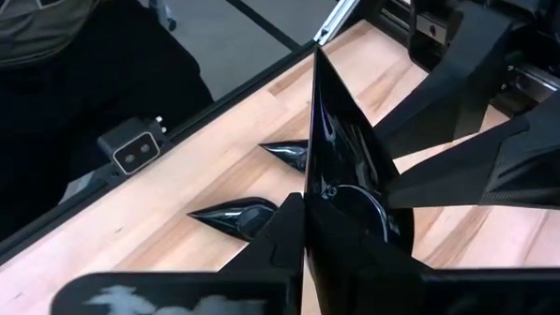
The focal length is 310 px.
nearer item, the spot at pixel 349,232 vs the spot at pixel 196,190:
the spot at pixel 349,232
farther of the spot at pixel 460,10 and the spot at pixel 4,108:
the spot at pixel 4,108
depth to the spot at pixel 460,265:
12.9 in
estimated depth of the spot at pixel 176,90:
25.1 in
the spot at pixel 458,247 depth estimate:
13.3 in
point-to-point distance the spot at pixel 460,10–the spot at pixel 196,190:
11.2 in
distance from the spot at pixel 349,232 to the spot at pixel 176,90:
24.7 in
